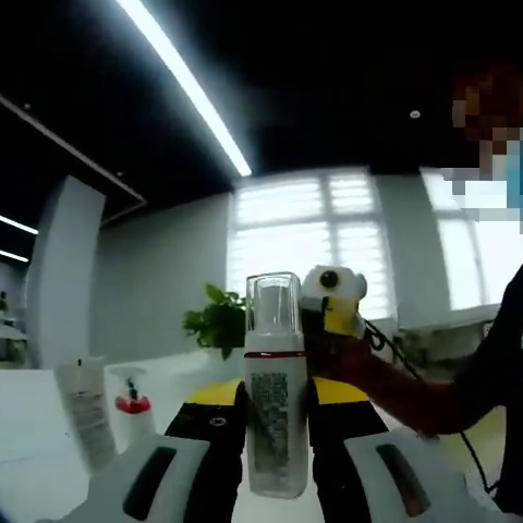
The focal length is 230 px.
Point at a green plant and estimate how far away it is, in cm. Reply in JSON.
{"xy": [218, 321], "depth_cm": 81.4}
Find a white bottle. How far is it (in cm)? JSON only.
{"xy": [275, 420], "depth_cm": 8.9}
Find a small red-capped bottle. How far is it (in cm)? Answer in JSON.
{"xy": [134, 420], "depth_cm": 18.3}
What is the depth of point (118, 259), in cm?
296.5
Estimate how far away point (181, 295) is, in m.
2.56
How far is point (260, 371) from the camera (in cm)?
9.7
